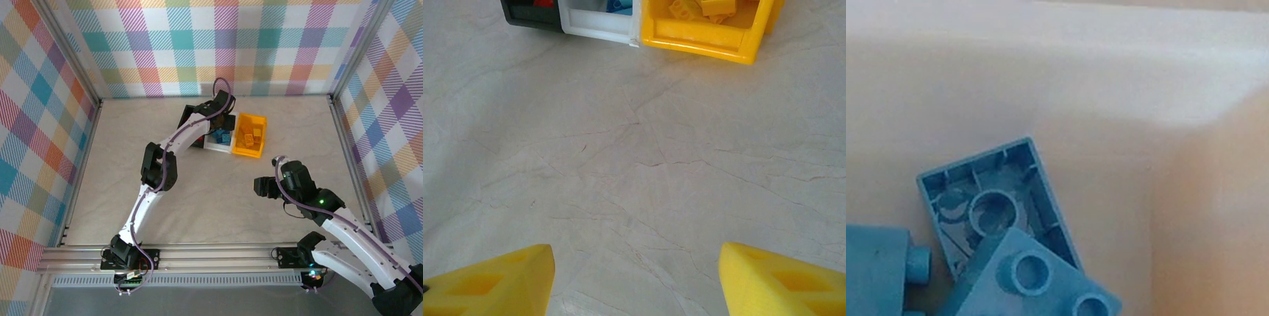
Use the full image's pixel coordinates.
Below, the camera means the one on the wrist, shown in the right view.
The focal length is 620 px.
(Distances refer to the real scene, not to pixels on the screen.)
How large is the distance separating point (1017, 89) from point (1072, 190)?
0.057 metres

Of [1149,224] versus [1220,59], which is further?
[1149,224]

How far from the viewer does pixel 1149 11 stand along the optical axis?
0.398ft

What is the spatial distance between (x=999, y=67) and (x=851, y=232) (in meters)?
0.054

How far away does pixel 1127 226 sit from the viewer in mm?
183

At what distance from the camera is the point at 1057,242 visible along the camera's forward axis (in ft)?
0.501

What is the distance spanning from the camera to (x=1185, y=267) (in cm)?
16.6

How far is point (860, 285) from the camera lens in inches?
5.42

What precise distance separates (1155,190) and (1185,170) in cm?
1.9

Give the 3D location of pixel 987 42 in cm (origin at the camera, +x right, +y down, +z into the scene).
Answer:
(-1.3, -2.1, 11.3)

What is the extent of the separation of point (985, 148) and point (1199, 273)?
6.3 centimetres

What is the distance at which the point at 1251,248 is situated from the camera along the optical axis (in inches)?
5.24

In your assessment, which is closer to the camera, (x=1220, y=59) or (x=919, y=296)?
(x=1220, y=59)

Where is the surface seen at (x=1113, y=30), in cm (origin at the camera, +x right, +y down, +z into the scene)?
(1.0, -2.4, 11.8)

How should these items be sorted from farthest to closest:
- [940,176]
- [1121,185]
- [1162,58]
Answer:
[1121,185], [940,176], [1162,58]

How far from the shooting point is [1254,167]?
13.4 cm

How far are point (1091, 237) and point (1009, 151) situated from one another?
43 mm

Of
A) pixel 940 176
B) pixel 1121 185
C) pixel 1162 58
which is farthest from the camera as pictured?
pixel 1121 185

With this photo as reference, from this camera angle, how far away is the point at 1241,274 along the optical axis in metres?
0.136

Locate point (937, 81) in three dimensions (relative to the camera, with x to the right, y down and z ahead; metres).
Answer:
(-0.025, -0.016, 0.126)

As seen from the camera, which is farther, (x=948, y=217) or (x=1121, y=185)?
(x=1121, y=185)

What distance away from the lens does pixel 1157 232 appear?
0.603ft

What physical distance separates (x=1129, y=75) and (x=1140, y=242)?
0.229 ft
